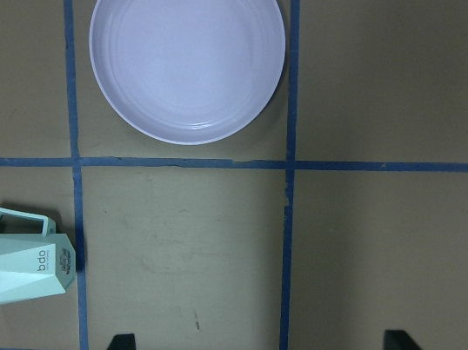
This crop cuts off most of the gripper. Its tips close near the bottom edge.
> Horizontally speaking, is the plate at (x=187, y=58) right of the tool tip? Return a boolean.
False
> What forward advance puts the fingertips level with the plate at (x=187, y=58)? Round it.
11 in
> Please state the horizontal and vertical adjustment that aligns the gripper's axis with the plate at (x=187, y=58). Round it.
Left by 2 in / up by 7 in
